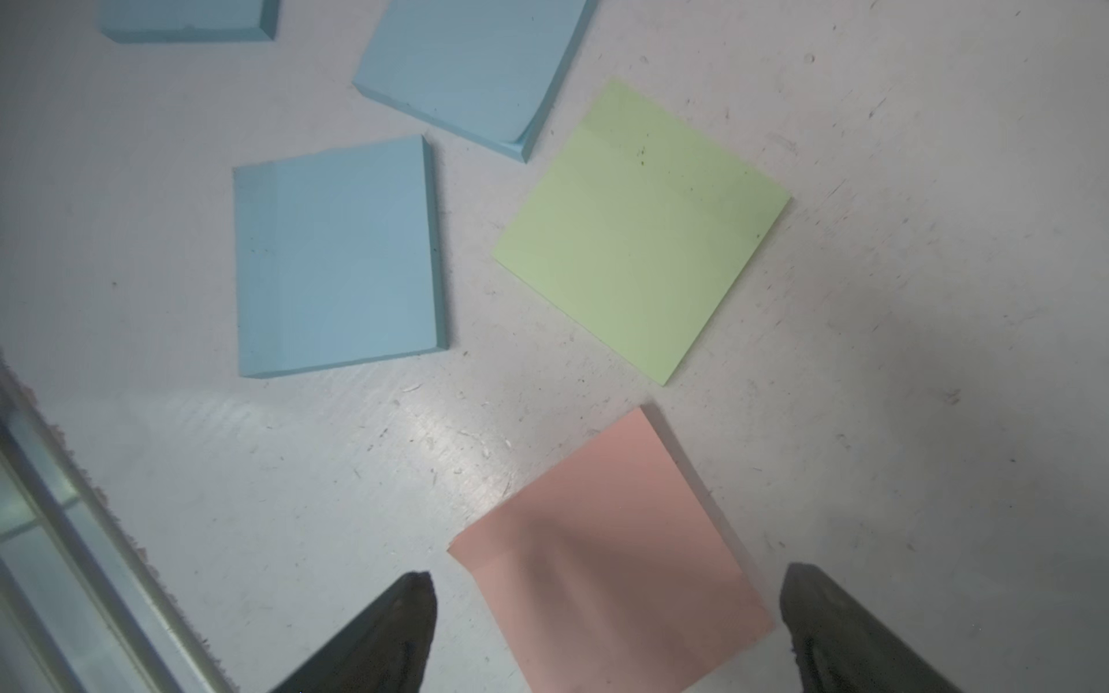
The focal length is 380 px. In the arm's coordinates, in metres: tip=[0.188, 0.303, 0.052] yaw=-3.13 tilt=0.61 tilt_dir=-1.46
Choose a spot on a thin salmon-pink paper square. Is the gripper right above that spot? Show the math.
Thin salmon-pink paper square: at (599, 510)
Spot straight below the gripper: (594, 538)
Error right in the picture ≈ 0.002 m
Error up in the picture ≈ 0.009 m
Picture right, in the arm's axes = (cos(yaw), sin(yaw)) = (cos(-3.13), sin(-3.13)) = (-1.000, -0.012)
Picture up, in the arm's axes = (-sin(yaw), cos(yaw)) = (0.012, -1.000)
Move = error right × picture right + error up × picture up = 0.002 × (-1.000, -0.012) + 0.009 × (0.012, -1.000) = (-0.002, -0.009) m
Goal = tip + move = (0.188, 0.303) + (-0.002, -0.009) = (0.186, 0.294) m
Length of the move = √((-0.002)² + (-0.009)²) = 0.009 m
Lined up (within 0.02 m)? 0.009 < 0.02, so yes
